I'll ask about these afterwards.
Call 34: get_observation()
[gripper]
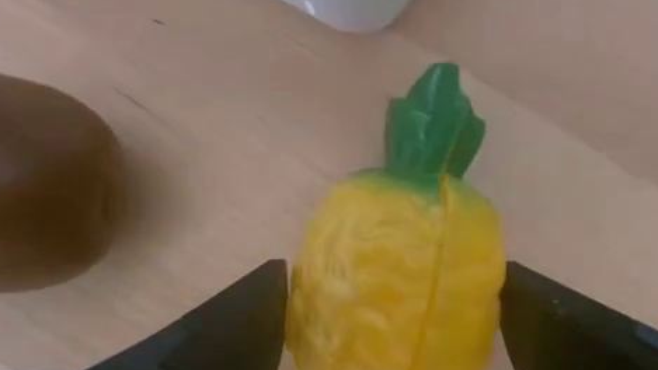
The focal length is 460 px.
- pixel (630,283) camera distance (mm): 125
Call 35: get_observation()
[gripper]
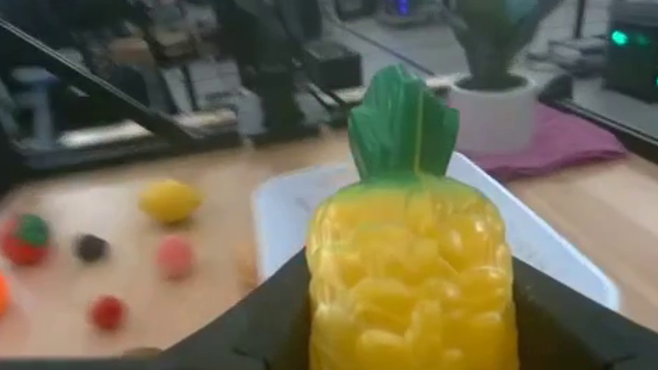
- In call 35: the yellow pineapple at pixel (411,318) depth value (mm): 79
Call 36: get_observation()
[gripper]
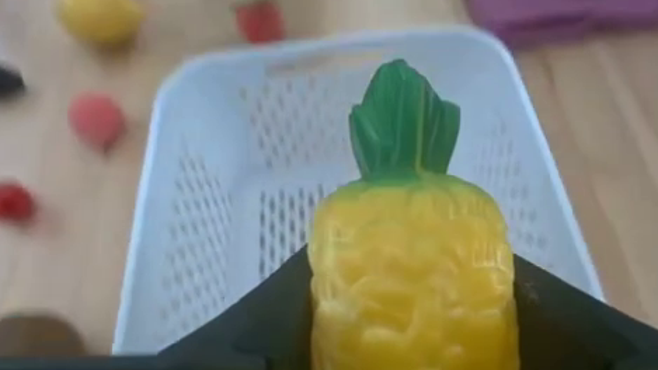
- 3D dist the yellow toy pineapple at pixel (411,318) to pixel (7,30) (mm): 438
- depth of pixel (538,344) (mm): 73
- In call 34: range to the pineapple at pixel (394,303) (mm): 92
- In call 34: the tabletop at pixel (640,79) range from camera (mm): 131
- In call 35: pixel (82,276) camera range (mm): 410
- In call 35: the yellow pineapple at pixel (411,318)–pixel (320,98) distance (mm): 633
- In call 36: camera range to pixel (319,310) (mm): 82
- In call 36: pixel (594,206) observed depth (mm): 244
